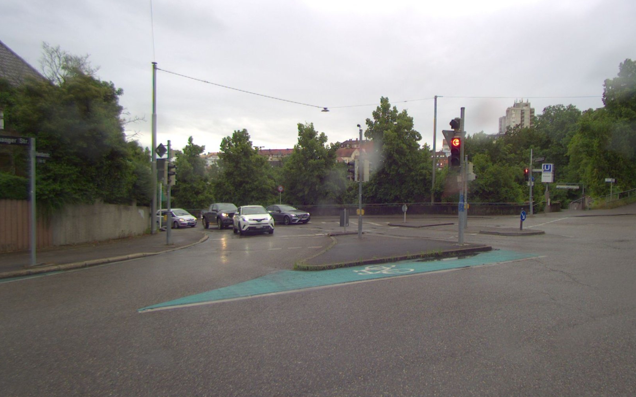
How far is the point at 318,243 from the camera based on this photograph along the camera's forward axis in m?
13.4

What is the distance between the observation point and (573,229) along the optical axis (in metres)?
14.8

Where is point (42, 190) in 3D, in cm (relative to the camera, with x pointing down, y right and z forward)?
(-26, -909, 1335)

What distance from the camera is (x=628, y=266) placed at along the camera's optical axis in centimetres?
769

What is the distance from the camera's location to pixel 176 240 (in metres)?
15.9

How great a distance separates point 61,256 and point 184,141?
42219 millimetres

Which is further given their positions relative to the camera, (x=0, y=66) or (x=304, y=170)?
(x=304, y=170)

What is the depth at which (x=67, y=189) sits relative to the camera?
46.5 ft

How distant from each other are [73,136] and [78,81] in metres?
1.85

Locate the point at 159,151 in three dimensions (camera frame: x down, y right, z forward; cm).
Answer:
(-181, -630, 1581)

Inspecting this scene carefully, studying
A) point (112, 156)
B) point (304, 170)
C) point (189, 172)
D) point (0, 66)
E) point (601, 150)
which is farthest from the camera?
point (189, 172)

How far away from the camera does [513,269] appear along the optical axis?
776cm

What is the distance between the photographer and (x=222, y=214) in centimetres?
2713

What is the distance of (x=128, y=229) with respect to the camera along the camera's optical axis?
1864cm

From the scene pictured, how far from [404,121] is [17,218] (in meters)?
28.3

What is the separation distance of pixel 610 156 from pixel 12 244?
37462 millimetres

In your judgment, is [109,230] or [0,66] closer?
[0,66]

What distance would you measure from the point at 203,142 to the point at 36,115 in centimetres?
3945

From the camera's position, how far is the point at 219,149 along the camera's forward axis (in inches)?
1761

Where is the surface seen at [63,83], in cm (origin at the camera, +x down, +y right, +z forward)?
(-354, -806, 1278)

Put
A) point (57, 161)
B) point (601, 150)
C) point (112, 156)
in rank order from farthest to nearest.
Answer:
point (601, 150), point (112, 156), point (57, 161)

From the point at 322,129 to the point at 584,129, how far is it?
2456 centimetres

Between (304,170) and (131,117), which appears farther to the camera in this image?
(304,170)
